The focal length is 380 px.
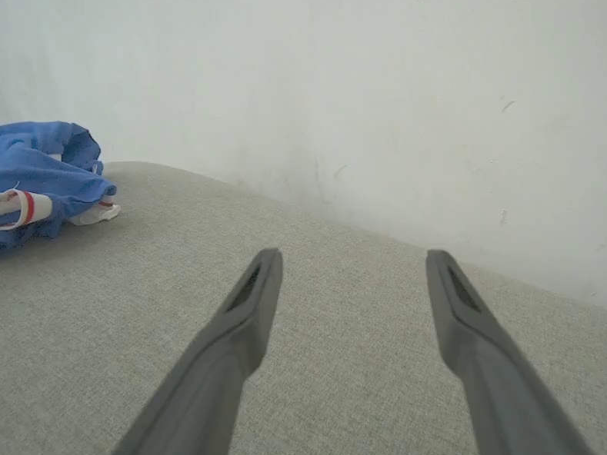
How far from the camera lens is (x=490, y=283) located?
0.312 metres

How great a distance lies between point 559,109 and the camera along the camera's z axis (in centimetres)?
33.9

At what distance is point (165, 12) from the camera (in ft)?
1.956

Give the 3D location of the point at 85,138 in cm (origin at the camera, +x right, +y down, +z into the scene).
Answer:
(-25.1, -10.4, 46.7)

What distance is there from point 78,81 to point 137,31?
0.847 ft

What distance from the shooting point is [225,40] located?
551 mm

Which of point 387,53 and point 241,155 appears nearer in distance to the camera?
point 387,53

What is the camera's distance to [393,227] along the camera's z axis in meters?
0.521

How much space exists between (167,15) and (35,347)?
53.3cm

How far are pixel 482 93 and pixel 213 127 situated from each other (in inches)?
17.04

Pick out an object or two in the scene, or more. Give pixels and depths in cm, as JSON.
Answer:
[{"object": "white wall", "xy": [480, 74], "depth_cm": 36.9}]

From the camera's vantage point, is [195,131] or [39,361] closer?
[39,361]

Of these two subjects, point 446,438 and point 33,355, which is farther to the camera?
point 33,355

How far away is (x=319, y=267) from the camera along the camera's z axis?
317mm

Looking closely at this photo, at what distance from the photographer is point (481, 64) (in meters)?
0.364

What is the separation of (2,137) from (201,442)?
0.454 m

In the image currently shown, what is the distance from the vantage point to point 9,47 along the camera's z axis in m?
0.934

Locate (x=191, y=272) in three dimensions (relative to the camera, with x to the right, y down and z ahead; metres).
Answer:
(-0.084, 0.034, 0.306)
